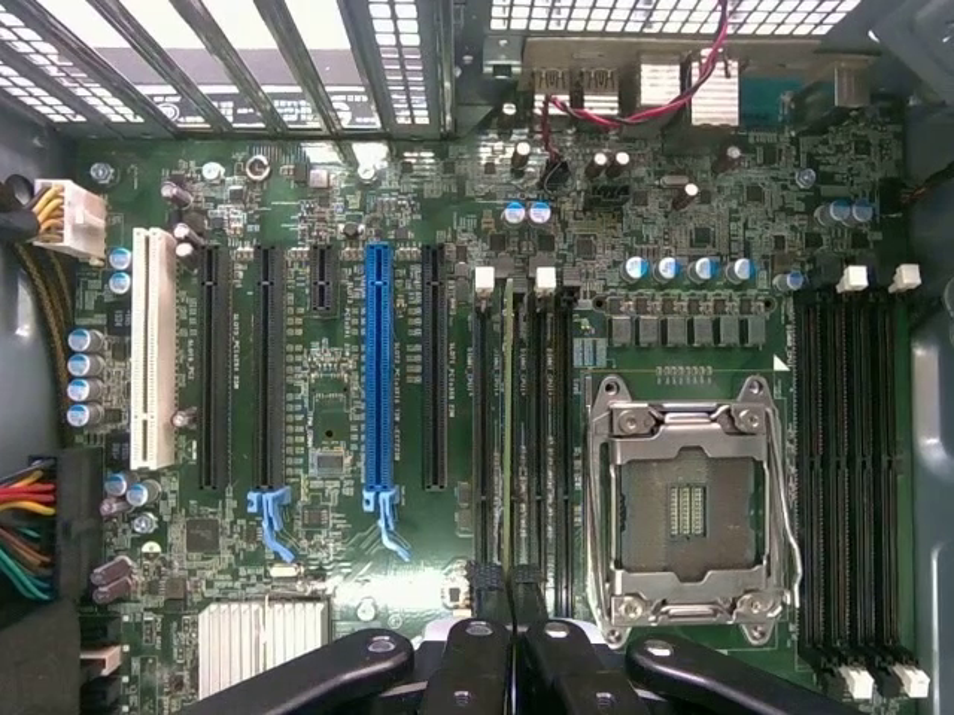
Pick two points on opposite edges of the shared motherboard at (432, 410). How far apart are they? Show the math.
Actual span ≈ 31.6 cm
Opposite edges: (70, 413), (908, 407)
Apparent span = sqrt((908 - 70)^2 + (413 - 407)^2) = 838 px
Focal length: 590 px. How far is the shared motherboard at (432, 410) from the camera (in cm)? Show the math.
Distance from the camera = focal length * actual span / apparent span = 590 * 31.6 / 838 = 22.2 cm
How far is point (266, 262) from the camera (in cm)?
21.8
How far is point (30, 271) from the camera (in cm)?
20.5
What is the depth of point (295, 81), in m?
0.182
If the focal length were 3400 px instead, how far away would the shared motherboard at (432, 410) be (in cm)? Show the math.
Distance from the camera = focal length * actual span / apparent span = 3400 * 31.6 / 838 = 128.2 cm
